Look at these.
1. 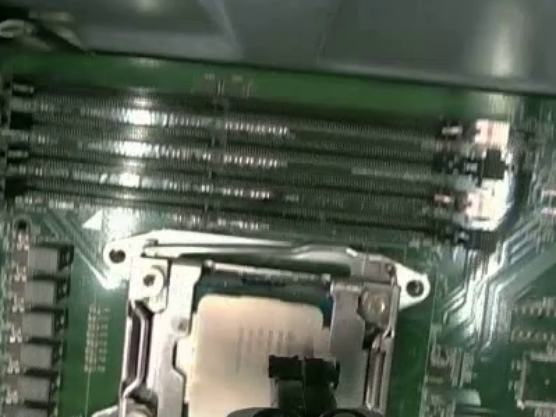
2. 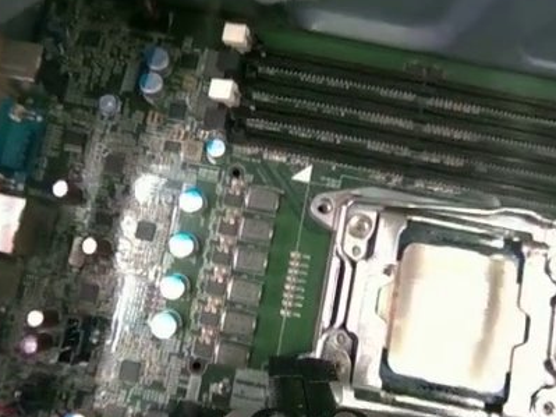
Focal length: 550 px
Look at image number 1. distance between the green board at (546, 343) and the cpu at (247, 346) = 9.6 cm
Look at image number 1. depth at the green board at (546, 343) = 18.0 cm
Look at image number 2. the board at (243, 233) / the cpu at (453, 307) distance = 7.4 cm
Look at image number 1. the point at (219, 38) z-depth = 15.5 cm
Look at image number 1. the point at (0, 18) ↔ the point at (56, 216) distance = 6.3 cm
